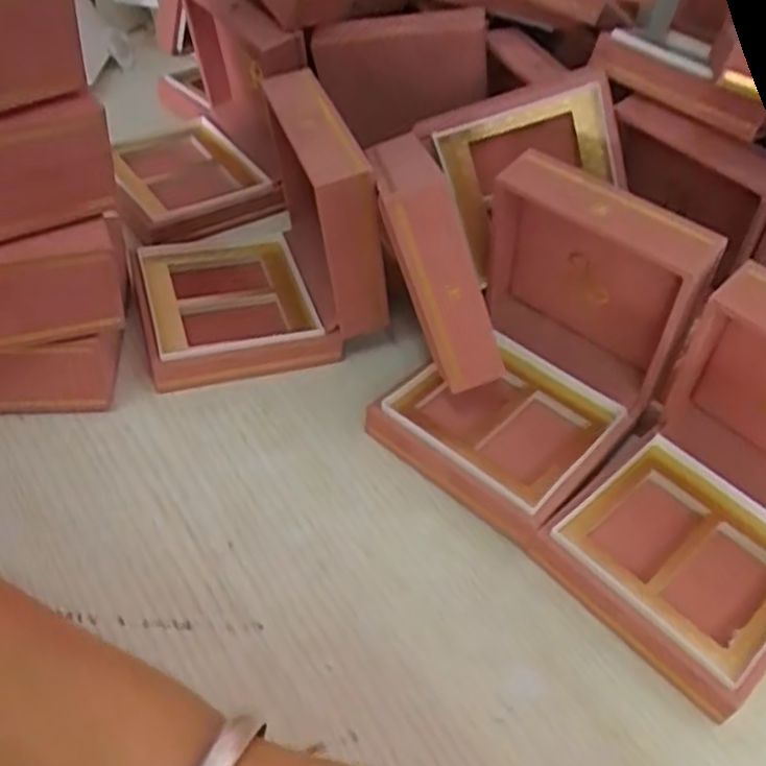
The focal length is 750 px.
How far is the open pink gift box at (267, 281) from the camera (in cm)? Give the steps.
Endpoints: (277, 75), (275, 373)
Real size ≈ 13.8 cm
Size in pixels = √((277 - 275)² + (373 - 75)²) = 298 px
Distance from the camera = focal length · real size / size in pixels = 750 · 13.8 / 298 = 34.7 cm
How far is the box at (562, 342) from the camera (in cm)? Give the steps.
Endpoints: (629, 193), (457, 499)
Real size ≈ 14.5 cm
Size in pixels = √((629 - 457)² + (499 - 193)²) = 351 px
Distance from the camera = focal length · real size / size in pixels = 750 · 14.5 / 351 = 31.0 cm
